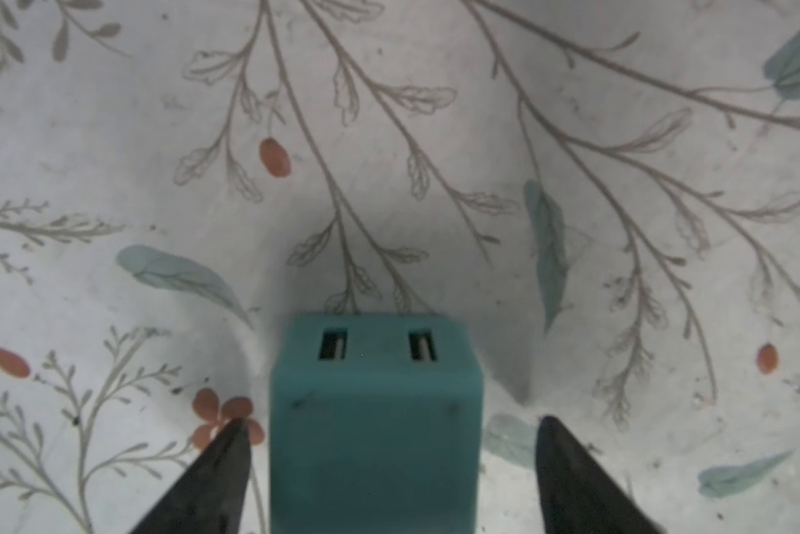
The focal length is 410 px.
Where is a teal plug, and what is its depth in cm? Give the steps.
Position in the image: (376, 381)
Edges: (270, 444), (479, 444)
Size in the image = 479 - 270 = 209 px
Actual size ≈ 3.7 cm
Depth = focal length * actual size / size in the image = 410 * 3.7 / 209 = 7.3 cm
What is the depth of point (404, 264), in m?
0.095
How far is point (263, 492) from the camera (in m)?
0.108
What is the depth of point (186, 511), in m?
0.068
